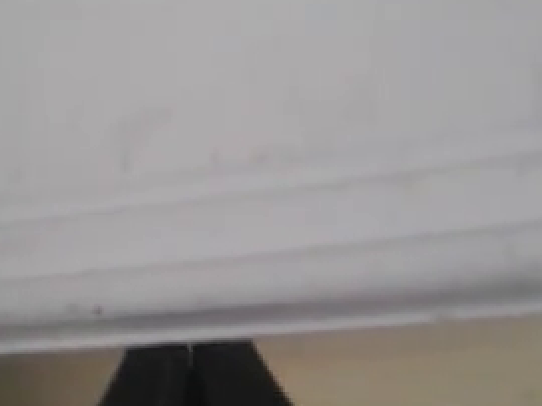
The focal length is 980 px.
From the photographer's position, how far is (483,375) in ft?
0.519

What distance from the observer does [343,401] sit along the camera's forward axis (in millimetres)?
165

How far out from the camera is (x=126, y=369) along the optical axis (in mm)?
104

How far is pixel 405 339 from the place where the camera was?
0.164m

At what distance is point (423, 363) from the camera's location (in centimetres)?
16.2

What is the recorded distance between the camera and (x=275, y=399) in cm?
9.8
